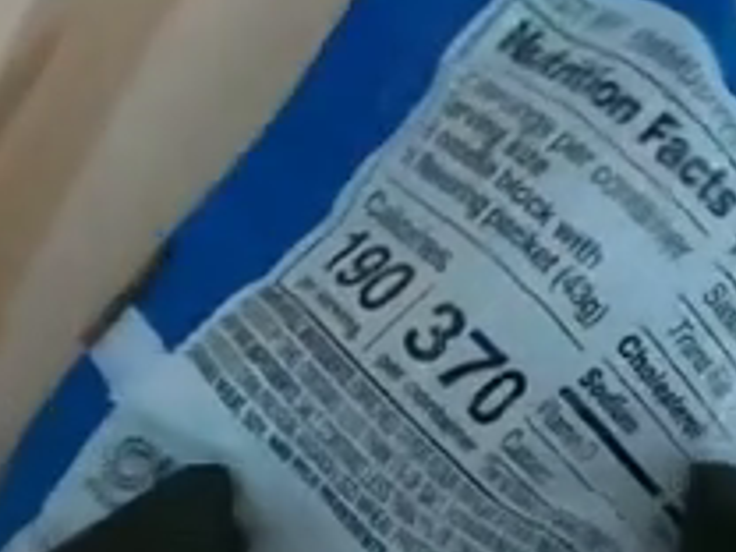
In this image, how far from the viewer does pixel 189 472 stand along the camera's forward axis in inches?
4.05

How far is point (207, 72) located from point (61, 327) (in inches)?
1.47

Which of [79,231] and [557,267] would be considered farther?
[79,231]

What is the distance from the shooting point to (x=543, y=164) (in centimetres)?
10.4

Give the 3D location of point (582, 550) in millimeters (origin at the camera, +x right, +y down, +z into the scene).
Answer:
(19, 25, 102)

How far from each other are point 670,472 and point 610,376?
0.40 inches

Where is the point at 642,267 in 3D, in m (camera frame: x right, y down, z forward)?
(0.024, -0.001, 0.101)

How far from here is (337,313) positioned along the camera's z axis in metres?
0.105

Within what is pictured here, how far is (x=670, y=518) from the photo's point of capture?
10.2cm

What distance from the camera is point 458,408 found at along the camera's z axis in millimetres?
103

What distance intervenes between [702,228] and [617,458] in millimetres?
22

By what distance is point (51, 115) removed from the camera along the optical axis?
5.35 inches

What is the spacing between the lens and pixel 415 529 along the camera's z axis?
0.339 feet

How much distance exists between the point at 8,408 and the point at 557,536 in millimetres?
78

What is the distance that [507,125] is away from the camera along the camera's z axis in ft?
0.345

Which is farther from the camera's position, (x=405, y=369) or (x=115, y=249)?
(x=115, y=249)
